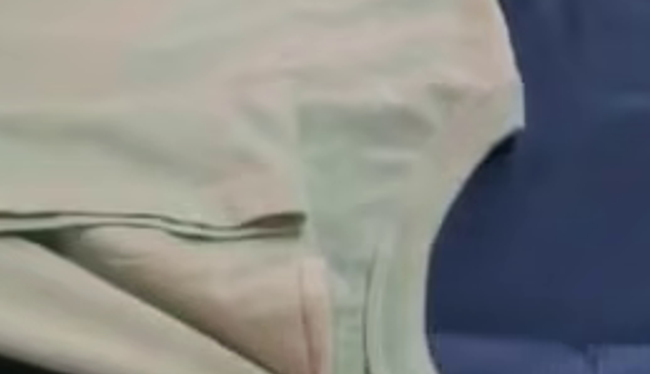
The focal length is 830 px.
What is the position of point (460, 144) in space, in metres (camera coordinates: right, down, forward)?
(0.049, -0.015, 0.304)

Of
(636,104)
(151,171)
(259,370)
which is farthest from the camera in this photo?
(636,104)

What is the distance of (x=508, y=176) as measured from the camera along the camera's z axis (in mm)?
313

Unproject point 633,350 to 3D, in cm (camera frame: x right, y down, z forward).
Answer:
(9.8, 5.2, 26.5)

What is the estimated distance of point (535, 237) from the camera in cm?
29.6

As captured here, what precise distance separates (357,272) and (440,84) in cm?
8.0

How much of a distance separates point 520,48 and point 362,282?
0.477 ft

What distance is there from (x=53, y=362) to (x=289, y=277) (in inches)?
3.10

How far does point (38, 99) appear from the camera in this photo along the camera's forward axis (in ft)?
1.052

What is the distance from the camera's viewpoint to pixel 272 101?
0.305 metres

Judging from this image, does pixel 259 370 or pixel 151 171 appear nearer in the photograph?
pixel 259 370

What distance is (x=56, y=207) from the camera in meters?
0.282

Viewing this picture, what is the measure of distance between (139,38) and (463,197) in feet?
0.491

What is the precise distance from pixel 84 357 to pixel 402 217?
0.117m

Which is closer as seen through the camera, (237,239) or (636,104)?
(237,239)

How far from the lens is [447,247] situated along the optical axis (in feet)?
0.964

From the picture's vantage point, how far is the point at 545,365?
262mm

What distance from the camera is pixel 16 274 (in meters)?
0.270

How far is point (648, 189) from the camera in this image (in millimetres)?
309

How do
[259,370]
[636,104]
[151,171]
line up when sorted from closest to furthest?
[259,370] → [151,171] → [636,104]

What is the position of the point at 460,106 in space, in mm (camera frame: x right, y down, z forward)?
(49, -29, 309)

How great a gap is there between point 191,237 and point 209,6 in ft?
0.397
